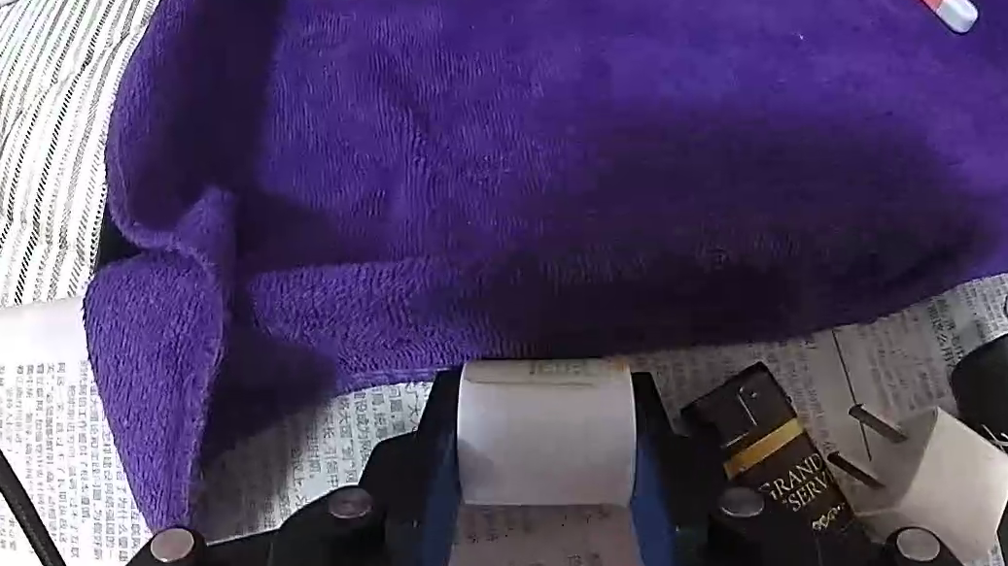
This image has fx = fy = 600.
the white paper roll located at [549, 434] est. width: 30 mm
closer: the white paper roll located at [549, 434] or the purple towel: the white paper roll
